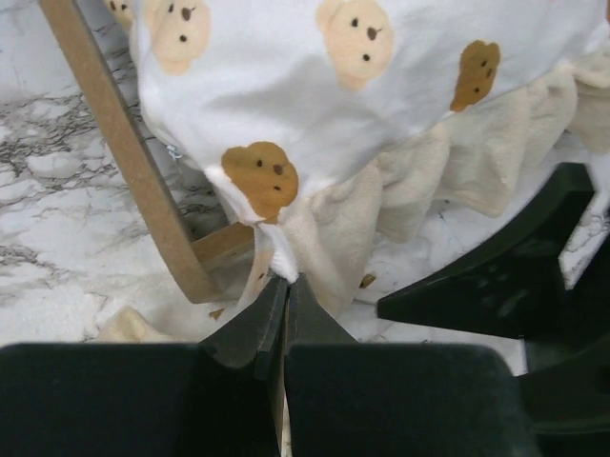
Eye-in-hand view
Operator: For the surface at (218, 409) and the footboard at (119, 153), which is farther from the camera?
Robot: The footboard at (119, 153).
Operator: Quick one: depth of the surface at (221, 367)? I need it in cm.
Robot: About 4 centimeters.
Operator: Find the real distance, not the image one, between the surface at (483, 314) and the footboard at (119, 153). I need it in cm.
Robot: About 19 centimeters.
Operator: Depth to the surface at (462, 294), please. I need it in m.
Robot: About 0.19 meters.
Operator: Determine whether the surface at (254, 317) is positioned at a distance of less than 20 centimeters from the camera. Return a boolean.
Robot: True
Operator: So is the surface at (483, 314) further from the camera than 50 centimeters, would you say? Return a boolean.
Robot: False
